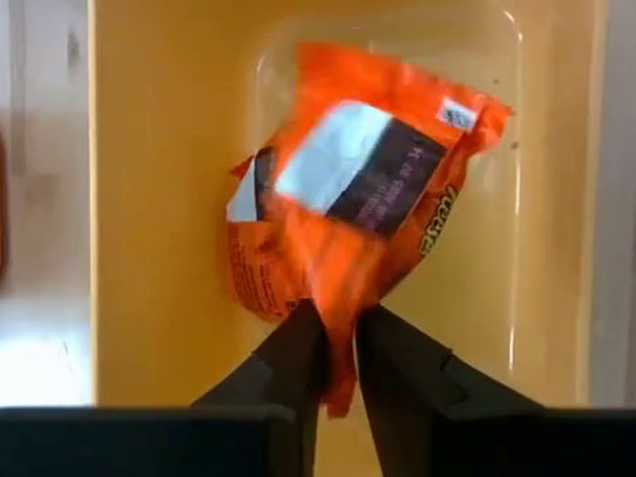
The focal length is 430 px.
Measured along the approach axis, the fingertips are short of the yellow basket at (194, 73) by 0.079 metres.
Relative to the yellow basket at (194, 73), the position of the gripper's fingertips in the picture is lower.
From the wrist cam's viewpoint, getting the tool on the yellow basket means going up.
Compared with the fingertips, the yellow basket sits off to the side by 0.051 metres to the left.
